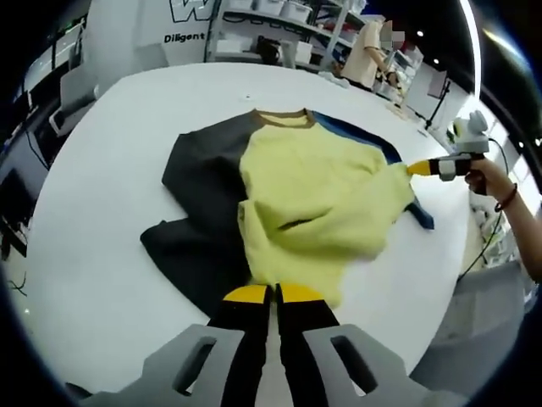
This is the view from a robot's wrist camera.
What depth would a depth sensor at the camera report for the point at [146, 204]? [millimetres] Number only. 156
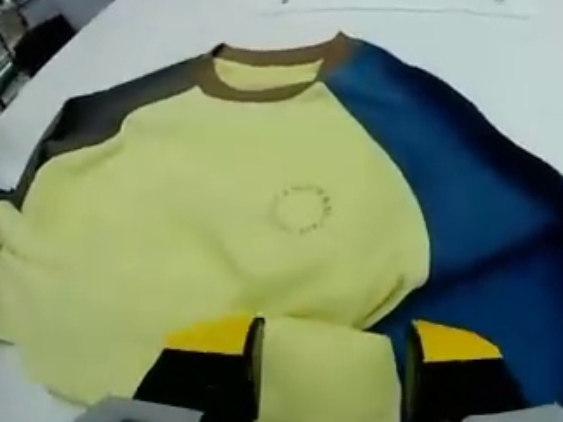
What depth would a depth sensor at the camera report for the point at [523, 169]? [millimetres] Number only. 146
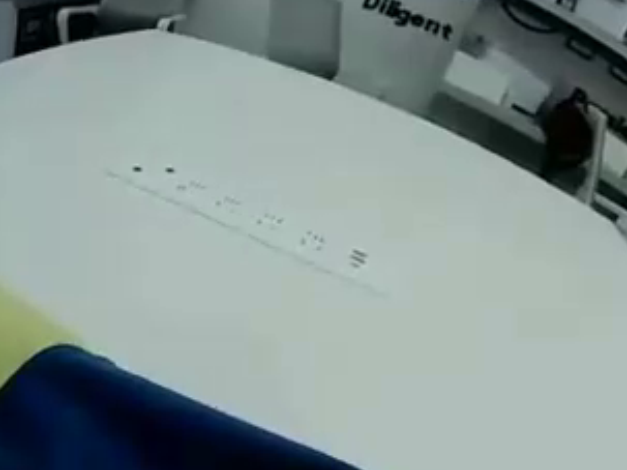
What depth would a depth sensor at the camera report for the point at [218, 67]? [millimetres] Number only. 767
